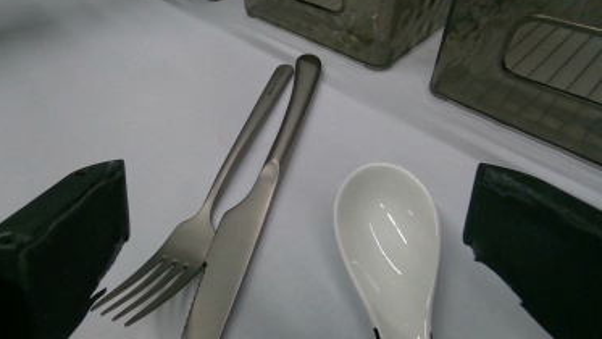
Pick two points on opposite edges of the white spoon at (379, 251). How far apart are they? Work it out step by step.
Real size ≈ 3.8 cm
Endpoints: (339, 251), (439, 251)
Size in pixels = 439 − 339 = 100 px
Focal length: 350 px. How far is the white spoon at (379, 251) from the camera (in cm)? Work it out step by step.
Depth = focal length × real size ÷ size in pixels = 350 × 3.8 ÷ 100 = 13.3 cm
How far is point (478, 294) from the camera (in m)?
0.133
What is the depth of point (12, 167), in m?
0.219
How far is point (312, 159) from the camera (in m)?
0.190
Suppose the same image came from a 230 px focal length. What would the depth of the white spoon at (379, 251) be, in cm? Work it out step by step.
Depth = focal length × real size ÷ size in pixels = 230 × 3.8 ÷ 100 = 8.7 cm
